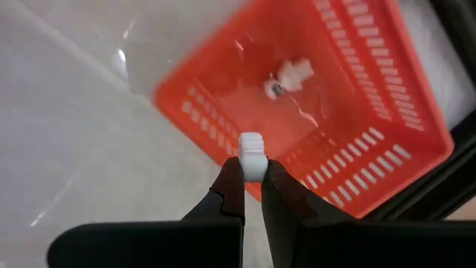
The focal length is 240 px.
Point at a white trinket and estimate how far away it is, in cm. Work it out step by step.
Position in the image: (290, 77)
Edge pixels: (271, 97), (308, 59)
Span in the image = √((308 − 271)² + (97 − 59)²) = 53 px
True span ≈ 3.5 cm
Depth = focal length × true span / span in the image = 240 × 3.5 / 53 = 15.8 cm
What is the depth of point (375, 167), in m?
0.18
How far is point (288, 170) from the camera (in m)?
0.21
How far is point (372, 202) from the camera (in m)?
0.17
